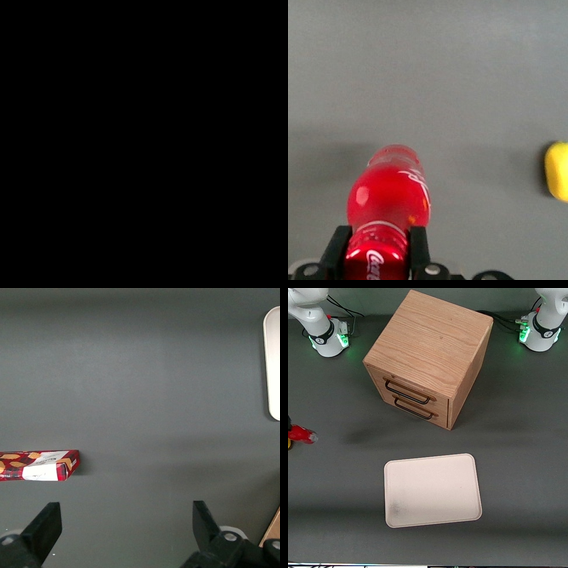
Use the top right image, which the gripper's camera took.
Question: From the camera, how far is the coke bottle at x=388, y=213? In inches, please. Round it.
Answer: 6 inches

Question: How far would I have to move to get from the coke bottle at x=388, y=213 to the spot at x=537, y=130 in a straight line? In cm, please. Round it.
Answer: 35 centimetres

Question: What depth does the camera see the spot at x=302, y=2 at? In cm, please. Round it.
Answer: 40 centimetres

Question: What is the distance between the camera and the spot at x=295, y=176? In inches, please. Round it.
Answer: 18 inches

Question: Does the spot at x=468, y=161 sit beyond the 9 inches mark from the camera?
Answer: yes

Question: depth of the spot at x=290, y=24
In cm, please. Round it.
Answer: 41 centimetres

